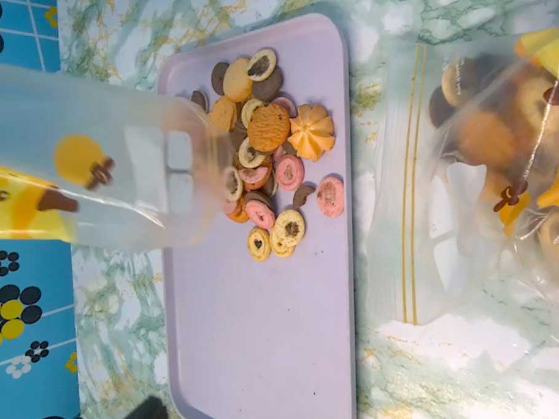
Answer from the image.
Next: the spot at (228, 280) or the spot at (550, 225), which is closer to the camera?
The spot at (550, 225).

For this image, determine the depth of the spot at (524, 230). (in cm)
20.2 cm.

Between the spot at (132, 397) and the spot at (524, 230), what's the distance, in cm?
57.3 cm.

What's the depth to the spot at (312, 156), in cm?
33.5 cm.

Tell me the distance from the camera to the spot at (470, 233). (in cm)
19.7 cm.

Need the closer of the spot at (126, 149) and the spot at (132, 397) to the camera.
The spot at (126, 149).

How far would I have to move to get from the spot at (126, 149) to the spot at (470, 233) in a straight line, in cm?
22.9 cm.

